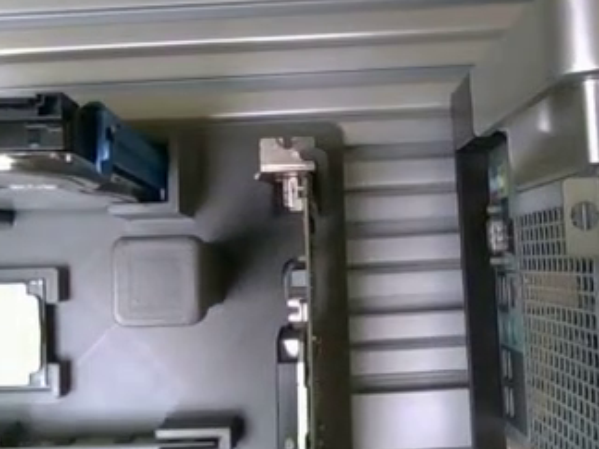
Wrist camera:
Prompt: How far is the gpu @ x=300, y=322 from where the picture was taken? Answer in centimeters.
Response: 29.8 centimeters

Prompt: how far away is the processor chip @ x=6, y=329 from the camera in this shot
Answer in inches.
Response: 14.1 inches

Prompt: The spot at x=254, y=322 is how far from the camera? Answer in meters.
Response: 0.374 meters

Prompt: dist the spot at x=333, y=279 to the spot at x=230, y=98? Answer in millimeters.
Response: 109 millimeters

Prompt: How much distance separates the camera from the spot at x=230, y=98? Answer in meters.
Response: 0.384 meters

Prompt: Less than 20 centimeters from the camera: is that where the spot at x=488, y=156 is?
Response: No

